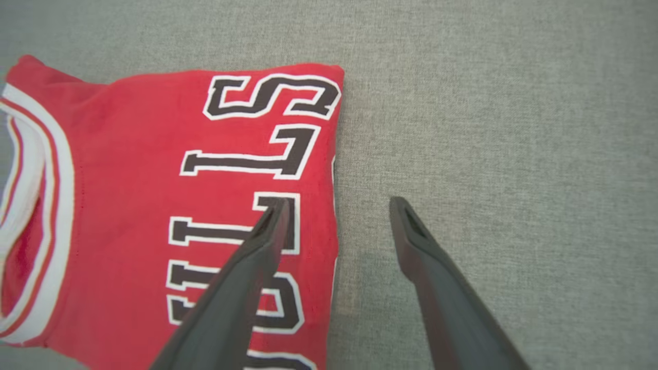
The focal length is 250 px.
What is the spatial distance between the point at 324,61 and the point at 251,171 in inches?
3.31

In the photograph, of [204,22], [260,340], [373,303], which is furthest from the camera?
[204,22]

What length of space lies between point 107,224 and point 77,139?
0.055 metres

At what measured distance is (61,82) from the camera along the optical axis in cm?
14.8

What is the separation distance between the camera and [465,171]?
131mm

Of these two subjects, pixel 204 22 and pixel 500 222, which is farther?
pixel 204 22

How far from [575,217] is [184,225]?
18.9 cm

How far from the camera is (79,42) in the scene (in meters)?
0.191

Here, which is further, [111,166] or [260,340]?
[111,166]

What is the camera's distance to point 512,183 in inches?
5.01

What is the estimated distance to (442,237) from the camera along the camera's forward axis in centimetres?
12.7

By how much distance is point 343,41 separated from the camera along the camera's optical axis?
155 mm

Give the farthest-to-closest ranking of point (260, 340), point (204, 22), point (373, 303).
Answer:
point (204, 22) → point (373, 303) → point (260, 340)

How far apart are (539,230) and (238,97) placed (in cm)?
16.2

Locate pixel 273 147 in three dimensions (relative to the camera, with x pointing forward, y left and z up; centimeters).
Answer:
(11.8, 2.5, 1.7)

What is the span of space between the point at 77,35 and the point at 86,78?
0.050 metres

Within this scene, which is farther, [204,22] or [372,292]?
[204,22]

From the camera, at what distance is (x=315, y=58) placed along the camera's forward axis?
155 mm

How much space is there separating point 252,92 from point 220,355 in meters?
0.109

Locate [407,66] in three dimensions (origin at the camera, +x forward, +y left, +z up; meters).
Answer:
(0.146, -0.046, 0.068)

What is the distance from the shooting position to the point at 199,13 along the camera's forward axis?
0.583 ft

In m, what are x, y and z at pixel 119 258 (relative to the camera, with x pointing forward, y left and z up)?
(0.122, 0.103, -0.037)

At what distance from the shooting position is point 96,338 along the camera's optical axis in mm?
119
